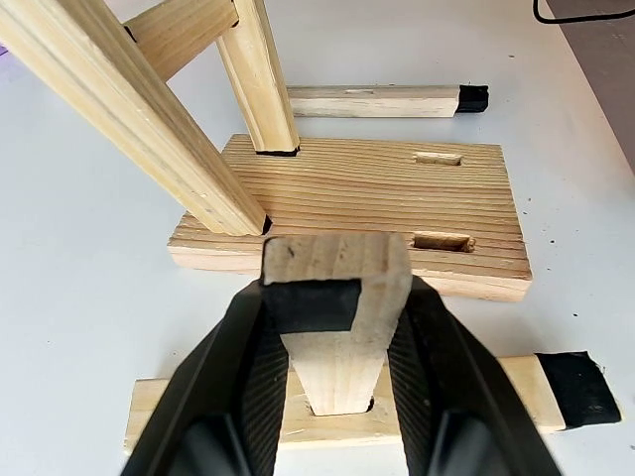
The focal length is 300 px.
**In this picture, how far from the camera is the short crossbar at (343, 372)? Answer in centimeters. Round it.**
About 9 centimeters from the camera.

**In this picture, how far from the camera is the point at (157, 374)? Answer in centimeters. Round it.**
About 17 centimeters from the camera.

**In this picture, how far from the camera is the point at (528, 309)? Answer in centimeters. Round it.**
About 19 centimeters from the camera.

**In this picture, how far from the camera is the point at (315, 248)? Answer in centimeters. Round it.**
About 7 centimeters from the camera.

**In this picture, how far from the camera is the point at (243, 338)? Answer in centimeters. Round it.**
About 6 centimeters from the camera.

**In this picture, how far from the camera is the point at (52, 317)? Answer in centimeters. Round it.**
About 19 centimeters from the camera.

